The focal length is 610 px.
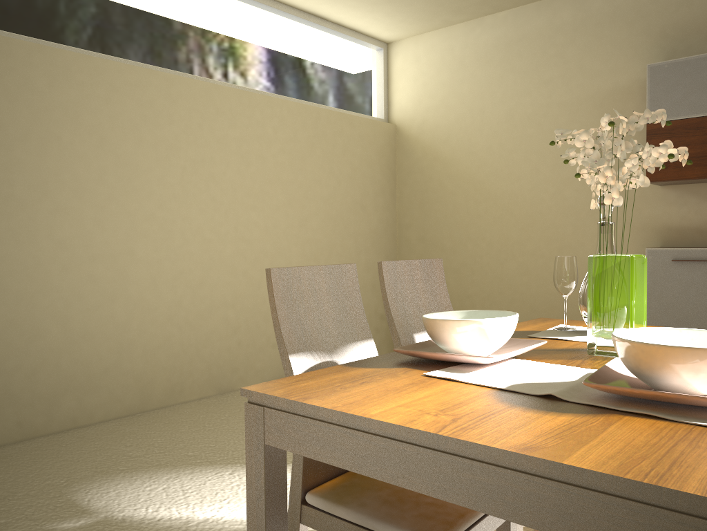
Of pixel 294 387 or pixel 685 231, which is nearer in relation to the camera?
pixel 294 387

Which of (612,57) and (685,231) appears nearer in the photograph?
(685,231)

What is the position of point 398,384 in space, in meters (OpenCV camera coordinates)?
(0.09, 0.24, 1.24)

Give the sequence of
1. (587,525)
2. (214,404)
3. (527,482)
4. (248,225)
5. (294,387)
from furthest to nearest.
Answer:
(248,225) → (214,404) → (294,387) → (527,482) → (587,525)

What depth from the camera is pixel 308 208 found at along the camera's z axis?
16.5ft

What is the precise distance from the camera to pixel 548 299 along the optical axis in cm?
495

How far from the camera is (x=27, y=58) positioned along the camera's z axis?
3.37 metres

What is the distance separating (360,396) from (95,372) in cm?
301

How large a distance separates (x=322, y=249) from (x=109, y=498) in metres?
2.89

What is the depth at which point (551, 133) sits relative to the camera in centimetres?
489

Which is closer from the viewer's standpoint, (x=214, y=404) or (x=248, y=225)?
(x=214, y=404)

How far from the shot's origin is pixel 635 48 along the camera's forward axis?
4454 millimetres

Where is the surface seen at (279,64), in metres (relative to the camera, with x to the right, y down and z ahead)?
(-0.60, -1.61, 4.91)

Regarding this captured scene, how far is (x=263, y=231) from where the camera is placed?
15.3ft

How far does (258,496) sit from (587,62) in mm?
4469

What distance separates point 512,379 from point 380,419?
0.39 metres

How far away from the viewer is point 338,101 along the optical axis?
5.45 metres

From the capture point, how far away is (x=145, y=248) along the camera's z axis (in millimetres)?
3930

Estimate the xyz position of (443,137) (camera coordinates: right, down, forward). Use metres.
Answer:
(0.82, -1.16, 5.55)

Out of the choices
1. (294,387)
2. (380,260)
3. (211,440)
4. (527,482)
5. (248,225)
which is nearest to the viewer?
(527,482)

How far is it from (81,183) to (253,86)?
165 cm

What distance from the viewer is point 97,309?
3.70 metres

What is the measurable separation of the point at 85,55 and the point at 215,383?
2.28 m
